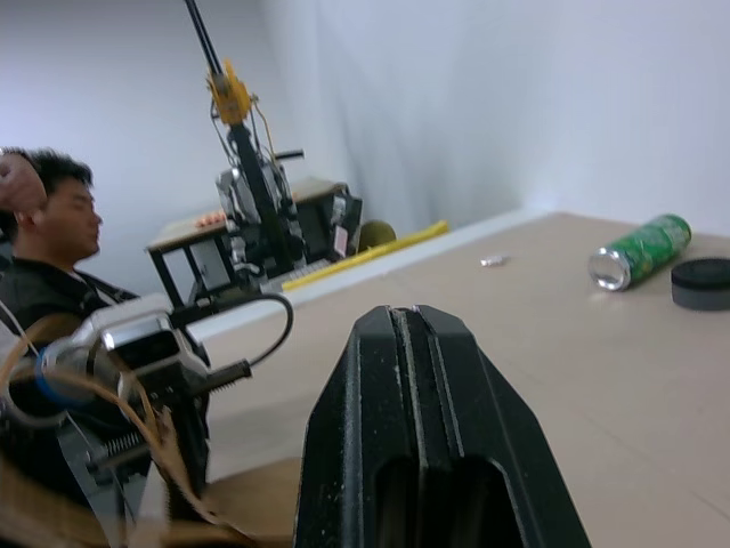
the surface at (339, 379) ↔ the surface at (200, 424) distance - 29 centimetres
the surface at (400, 365) distance from viewpoint - 7 centimetres
the surface at (145, 396) range from camera - 29 centimetres
sensor-to-surface at (339, 379) distance - 7 centimetres
the surface at (323, 295) observed depth - 88 centimetres
more distant: the surface at (200, 424) or the surface at (75, 287) - the surface at (75, 287)
the surface at (78, 295) camera distance - 89 centimetres
